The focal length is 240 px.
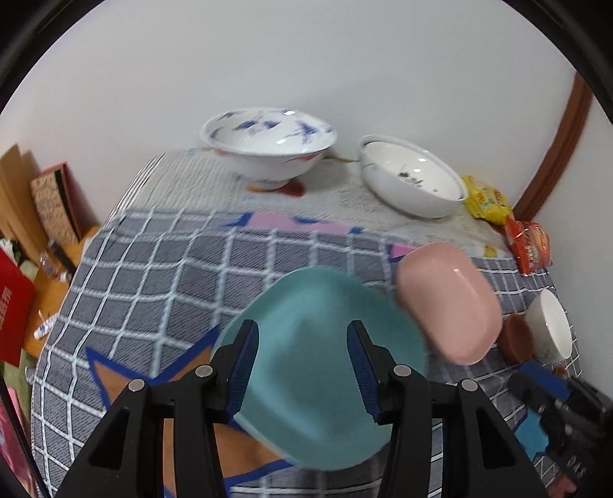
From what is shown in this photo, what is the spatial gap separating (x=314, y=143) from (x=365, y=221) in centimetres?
14.2

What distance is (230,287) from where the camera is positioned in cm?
20.7

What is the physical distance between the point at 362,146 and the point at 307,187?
11.4 cm

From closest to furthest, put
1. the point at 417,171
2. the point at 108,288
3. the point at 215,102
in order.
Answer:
1. the point at 108,288
2. the point at 215,102
3. the point at 417,171

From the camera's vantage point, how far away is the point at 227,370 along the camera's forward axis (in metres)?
0.08

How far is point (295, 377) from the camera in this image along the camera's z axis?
16.0 cm

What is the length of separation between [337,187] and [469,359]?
29.7cm

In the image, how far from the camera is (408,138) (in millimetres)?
387

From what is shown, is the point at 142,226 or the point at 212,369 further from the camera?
the point at 142,226

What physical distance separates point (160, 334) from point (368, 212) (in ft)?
0.97

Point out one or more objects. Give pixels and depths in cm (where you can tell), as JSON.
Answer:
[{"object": "teal square plate", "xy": [307, 368], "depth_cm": 16.5}, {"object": "small brown dish", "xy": [517, 339]}, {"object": "checked tablecloth", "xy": [153, 268], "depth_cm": 20.2}, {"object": "pink plate", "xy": [448, 303], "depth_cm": 23.7}, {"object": "white bowl", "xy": [550, 326]}]

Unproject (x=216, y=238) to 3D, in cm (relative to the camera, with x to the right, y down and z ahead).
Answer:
(-8.8, -2.8, 22.9)

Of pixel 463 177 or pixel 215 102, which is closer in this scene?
pixel 215 102

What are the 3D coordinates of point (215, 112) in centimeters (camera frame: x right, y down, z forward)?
(-15.1, -26.9, 32.7)

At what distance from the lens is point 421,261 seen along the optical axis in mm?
254

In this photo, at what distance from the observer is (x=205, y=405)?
0.06 meters

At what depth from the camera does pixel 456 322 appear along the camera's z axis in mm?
223

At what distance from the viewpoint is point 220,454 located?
12.2 cm
